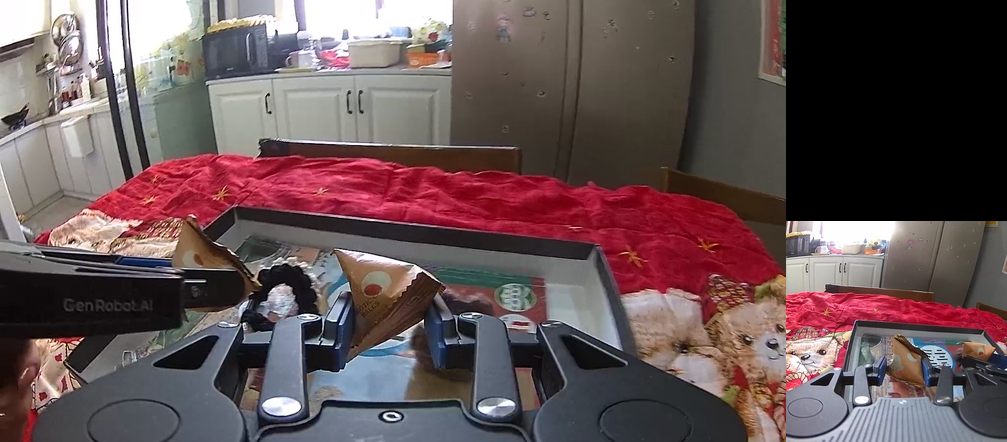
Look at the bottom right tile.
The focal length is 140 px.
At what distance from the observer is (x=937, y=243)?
1042 mm

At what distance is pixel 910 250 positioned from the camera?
42.15 inches

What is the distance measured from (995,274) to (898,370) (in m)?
1.40

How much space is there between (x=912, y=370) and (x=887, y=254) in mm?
1213

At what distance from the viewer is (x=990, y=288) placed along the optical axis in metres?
1.09

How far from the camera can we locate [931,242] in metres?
1.03

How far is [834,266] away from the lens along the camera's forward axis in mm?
1375

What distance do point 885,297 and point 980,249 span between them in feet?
4.62

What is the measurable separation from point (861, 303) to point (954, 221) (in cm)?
122.9

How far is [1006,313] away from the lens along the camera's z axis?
65.0 cm

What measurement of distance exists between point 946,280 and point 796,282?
181.0 centimetres

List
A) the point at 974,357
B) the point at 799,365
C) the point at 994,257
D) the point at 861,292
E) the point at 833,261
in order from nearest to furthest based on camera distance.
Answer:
the point at 974,357 → the point at 799,365 → the point at 861,292 → the point at 994,257 → the point at 833,261

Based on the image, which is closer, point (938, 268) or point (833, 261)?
point (938, 268)

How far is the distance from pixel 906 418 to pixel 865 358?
0.19 m

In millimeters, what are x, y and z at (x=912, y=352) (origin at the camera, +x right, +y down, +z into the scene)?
(16, 22, 145)

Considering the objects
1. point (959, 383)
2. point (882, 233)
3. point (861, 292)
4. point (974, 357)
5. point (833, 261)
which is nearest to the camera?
point (959, 383)

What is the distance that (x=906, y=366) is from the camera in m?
0.14

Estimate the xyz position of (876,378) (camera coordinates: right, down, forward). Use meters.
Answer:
(-0.016, 0.036, 0.103)

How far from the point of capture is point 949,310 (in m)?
0.46

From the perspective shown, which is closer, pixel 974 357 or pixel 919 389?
pixel 974 357

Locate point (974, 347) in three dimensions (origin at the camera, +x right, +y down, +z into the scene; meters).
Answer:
(0.106, 0.022, 0.170)

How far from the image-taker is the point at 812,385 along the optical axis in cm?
6.7

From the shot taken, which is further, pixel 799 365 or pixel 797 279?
pixel 797 279
